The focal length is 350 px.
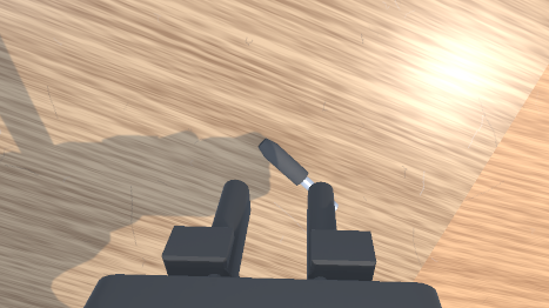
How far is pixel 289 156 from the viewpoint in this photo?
0.212 m

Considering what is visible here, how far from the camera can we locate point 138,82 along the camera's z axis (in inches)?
8.27

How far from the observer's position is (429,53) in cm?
19.3

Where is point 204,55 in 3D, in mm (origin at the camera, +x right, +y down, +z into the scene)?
(-38, -55, 203)

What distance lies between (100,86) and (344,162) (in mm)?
149

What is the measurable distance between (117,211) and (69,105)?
7.2 centimetres

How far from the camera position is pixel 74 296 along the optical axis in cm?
26.6

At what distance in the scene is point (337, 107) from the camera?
207 millimetres

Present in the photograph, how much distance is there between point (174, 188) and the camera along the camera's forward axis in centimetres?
23.2

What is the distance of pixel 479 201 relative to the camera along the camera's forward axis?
22.2 centimetres

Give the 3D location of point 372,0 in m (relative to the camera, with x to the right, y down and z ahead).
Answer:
(0.052, -0.081, 0.187)

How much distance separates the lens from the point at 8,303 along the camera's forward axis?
27.2 centimetres
